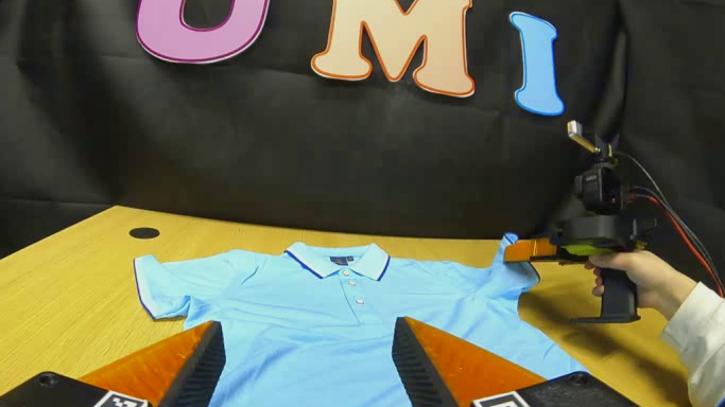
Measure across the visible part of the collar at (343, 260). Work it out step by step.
Physical size ≈ 13.7 cm
Opposite edges: (296, 259), (388, 261)
Size in pixels = √((388 - 296)² + (261 - 259)²) = 92 px
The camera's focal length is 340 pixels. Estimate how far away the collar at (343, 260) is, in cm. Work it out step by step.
Distance = focal length · physical size / size in pixels = 340 · 13.7 / 92 = 50.6 cm
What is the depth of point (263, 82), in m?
0.607
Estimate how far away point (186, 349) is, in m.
0.112
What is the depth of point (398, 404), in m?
0.191
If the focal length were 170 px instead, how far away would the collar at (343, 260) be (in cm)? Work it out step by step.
Distance = focal length · physical size / size in pixels = 170 · 13.7 / 92 = 25.3 cm
